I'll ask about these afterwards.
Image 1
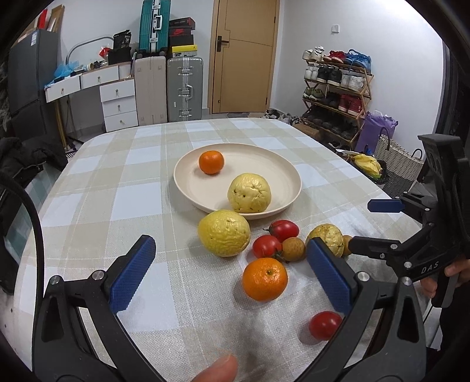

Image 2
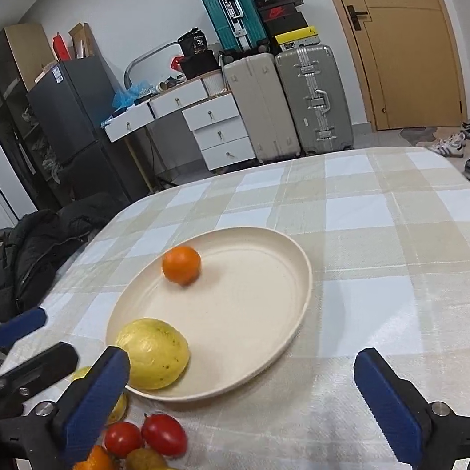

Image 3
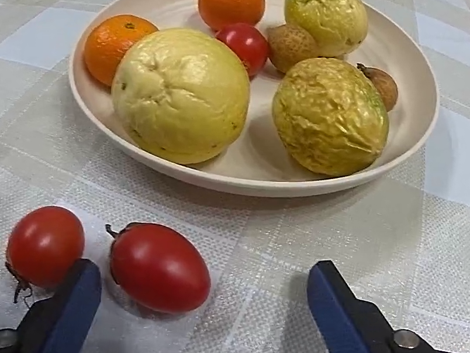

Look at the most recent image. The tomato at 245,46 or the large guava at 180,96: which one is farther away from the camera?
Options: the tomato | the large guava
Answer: the tomato
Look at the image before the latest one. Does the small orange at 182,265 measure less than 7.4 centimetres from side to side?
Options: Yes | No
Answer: Yes
